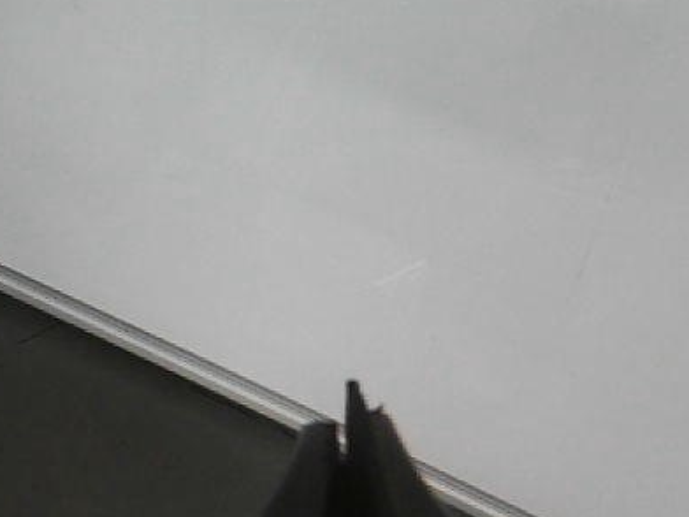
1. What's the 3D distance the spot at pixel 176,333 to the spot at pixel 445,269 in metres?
0.168 m
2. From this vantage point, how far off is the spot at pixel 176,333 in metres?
0.498 m
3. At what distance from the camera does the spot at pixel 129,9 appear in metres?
0.419 m
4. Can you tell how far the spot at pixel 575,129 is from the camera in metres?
0.373 m
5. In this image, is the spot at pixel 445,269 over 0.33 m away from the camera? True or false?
true
